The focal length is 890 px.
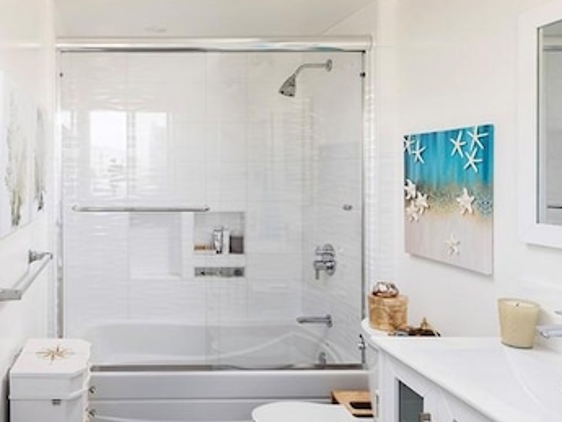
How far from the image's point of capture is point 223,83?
4.58 m

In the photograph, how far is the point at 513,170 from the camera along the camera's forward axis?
104 inches

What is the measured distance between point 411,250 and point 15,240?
4.97 feet

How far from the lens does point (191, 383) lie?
4.21 metres

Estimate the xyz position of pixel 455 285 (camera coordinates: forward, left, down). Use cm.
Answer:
(315, -63, 27)

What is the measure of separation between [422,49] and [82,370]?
1.81 meters

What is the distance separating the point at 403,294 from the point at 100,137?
1.80 meters

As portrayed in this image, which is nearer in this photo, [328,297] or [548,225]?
[548,225]

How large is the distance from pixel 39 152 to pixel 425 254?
1.48 m

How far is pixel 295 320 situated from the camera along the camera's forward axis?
14.8 ft

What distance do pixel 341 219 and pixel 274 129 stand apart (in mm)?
610

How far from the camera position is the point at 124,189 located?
4.65 metres

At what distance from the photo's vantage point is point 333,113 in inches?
171

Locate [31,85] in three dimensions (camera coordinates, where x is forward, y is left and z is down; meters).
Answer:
(3.29, 0.88, -0.44)

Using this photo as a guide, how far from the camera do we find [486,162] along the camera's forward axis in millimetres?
2797

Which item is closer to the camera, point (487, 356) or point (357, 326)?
point (487, 356)

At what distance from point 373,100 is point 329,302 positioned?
41.2 inches

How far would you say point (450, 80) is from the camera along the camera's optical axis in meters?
3.18

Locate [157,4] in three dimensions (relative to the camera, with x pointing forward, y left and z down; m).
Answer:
(3.96, 0.53, -0.89)

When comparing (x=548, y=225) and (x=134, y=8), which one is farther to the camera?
(x=134, y=8)

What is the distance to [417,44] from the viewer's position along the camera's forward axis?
3.56 metres
